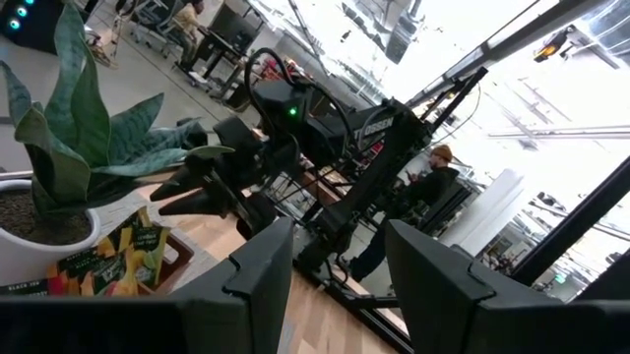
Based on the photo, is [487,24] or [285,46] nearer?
[487,24]

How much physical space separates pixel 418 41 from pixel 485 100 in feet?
4.256

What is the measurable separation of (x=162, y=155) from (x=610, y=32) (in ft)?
12.628

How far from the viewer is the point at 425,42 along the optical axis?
4578 millimetres

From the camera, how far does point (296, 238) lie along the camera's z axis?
2.599 feet

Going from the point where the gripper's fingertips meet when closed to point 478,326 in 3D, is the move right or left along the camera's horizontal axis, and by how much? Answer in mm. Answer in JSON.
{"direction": "right", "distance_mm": 20}

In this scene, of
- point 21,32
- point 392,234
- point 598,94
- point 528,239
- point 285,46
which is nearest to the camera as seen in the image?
point 392,234

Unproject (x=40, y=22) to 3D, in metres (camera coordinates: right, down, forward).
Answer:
(-2.540, -1.455, 2.910)

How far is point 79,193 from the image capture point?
270 millimetres

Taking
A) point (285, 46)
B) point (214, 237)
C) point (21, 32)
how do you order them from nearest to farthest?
point (214, 237)
point (21, 32)
point (285, 46)

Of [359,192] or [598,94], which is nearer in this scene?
[359,192]

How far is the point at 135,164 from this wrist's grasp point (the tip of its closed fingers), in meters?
0.238

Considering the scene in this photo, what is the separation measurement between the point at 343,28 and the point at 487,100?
8.064 feet

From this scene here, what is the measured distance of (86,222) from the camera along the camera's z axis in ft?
1.092

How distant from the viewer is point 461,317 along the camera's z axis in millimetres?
64

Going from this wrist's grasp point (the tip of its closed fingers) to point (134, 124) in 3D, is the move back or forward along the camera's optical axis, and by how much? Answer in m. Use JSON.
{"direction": "forward", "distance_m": 0.189}

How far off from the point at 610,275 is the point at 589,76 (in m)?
2.352

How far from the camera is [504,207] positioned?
4.401 m

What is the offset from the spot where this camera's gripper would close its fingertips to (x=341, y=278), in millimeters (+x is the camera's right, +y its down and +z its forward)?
(49, 225, 680)

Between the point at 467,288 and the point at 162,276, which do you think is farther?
the point at 162,276

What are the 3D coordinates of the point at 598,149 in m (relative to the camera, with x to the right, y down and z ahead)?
(3.526, -0.378, 3.947)

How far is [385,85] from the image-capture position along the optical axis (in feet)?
17.143

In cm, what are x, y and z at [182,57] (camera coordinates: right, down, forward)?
(-215.2, -196.5, 507.9)

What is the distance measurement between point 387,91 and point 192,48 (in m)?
3.219

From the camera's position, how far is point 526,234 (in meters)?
4.376

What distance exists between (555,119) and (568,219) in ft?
14.605

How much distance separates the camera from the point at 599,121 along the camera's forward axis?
12.093 ft
